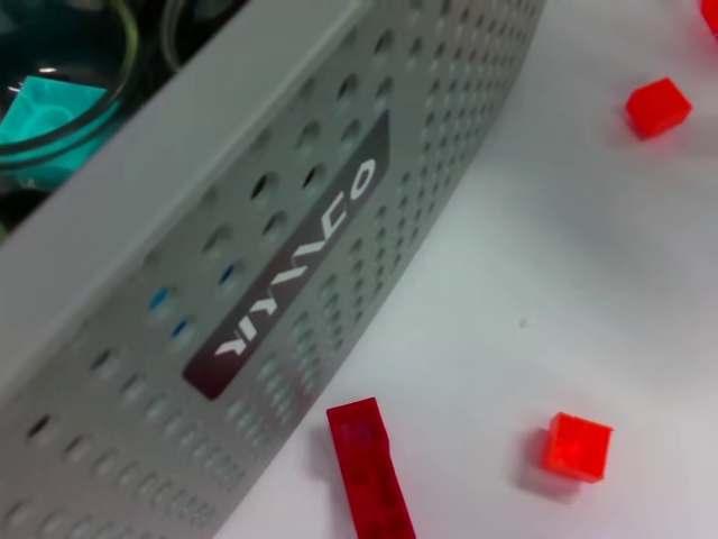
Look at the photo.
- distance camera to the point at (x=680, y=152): 25.6cm
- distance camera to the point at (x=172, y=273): 8.6cm
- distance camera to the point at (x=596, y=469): 19.8cm
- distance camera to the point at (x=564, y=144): 25.8cm
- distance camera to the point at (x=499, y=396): 21.8cm
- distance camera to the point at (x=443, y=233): 24.2cm
